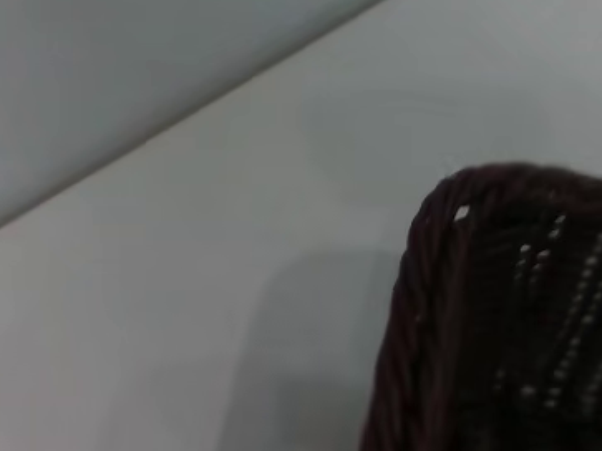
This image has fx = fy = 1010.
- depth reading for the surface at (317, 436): 36.1cm
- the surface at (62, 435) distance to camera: 34.7cm
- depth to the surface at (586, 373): 36.3cm
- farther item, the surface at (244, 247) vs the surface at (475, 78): The surface at (475, 78)
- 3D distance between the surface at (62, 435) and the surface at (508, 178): 17.2cm
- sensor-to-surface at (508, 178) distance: 30.1cm
